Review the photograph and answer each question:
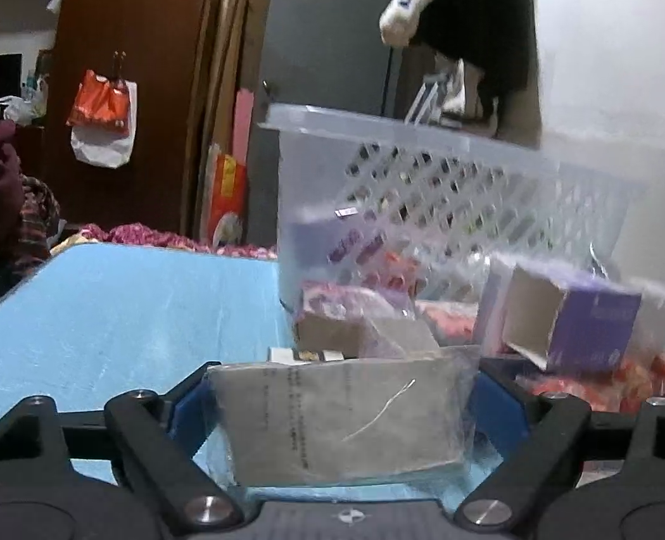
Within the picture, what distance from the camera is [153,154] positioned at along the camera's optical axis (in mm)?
2168

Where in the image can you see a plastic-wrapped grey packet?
(341,421)

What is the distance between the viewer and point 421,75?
90.46 inches

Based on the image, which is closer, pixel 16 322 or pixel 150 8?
pixel 16 322

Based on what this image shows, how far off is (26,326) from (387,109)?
2.698 metres

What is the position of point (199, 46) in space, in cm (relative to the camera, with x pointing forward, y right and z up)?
(208.1, -66.3, 110.0)

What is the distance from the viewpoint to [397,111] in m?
2.631

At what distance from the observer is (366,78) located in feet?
8.494

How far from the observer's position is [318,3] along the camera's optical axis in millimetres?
2371

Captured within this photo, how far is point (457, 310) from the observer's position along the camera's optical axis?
10.86 inches

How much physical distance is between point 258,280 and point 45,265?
16.6 centimetres

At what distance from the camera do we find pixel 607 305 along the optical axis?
0.181 meters

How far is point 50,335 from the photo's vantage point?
0.721 ft

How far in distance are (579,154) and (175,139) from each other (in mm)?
1824

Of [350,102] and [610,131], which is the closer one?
[610,131]

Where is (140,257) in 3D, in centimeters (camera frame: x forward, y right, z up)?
(35.7, -15.4, 0.9)

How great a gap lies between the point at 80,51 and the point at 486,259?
238.3 cm

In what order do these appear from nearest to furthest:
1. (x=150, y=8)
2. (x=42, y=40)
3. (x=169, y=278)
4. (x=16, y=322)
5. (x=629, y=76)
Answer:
1. (x=16, y=322)
2. (x=169, y=278)
3. (x=629, y=76)
4. (x=150, y=8)
5. (x=42, y=40)
